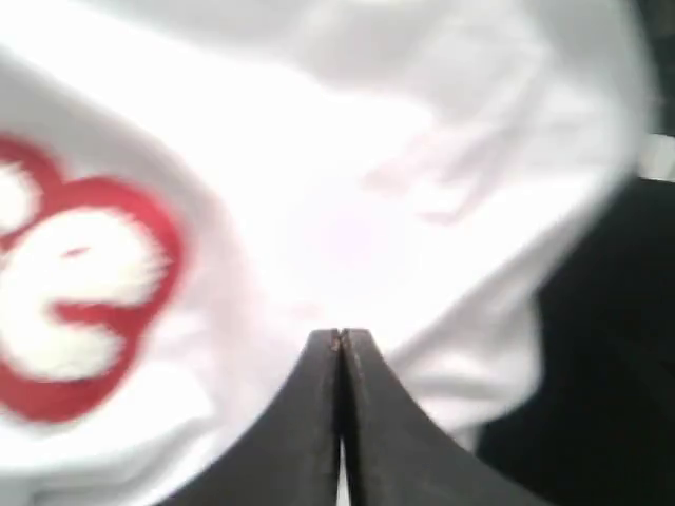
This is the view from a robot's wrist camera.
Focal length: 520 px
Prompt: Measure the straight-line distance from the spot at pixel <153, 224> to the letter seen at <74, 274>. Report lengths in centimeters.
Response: 2.7 centimetres

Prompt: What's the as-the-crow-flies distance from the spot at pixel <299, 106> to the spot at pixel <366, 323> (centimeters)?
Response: 7.1 centimetres

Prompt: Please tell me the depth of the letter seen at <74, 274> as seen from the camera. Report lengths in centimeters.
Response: 15.6 centimetres

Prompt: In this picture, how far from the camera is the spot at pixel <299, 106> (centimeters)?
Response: 16.0 centimetres

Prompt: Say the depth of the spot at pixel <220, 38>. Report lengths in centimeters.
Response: 15.6 centimetres

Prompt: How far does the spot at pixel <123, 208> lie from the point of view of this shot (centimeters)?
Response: 16.0 centimetres

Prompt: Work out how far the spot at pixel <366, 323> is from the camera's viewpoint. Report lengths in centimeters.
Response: 16.5 centimetres

